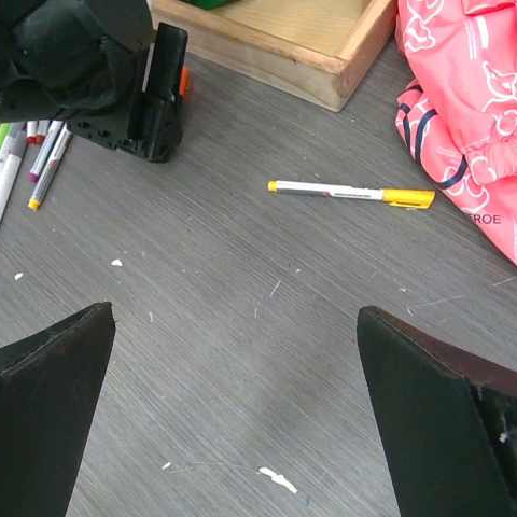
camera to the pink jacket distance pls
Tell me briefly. Roughly 0.305 metres.
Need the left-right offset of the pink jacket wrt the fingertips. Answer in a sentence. It comes to 0.187 metres to the right.
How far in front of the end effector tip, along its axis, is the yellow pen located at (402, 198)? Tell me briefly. Approx. 0.188 metres.
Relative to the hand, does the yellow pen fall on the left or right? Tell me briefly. Right, no doubt.
